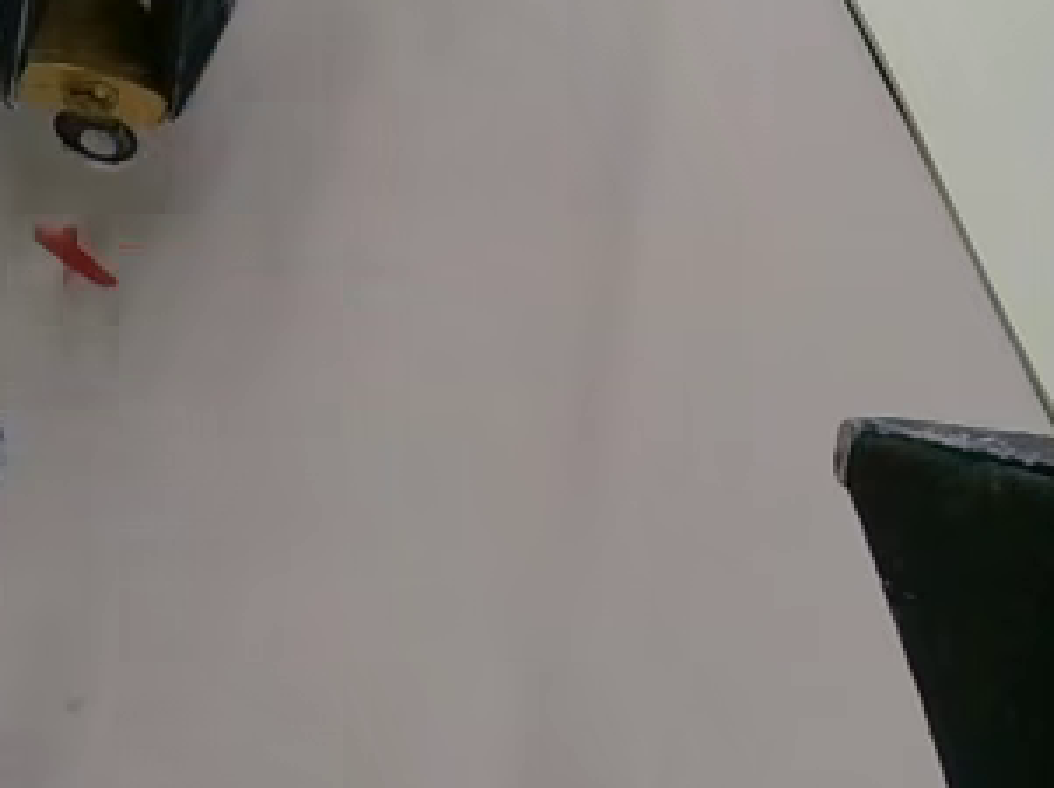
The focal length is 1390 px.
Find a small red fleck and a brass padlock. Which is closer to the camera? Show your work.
Small red fleck: at (57, 239), depth ≈ 22.7 cm
Brass padlock: at (89, 68), depth ≈ 20.1 cm
Compare the depths: 20.1 < 22.7
Closer to the camera: brass padlock
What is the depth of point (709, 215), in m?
0.293
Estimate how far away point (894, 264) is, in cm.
31.3
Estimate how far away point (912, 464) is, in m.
0.092
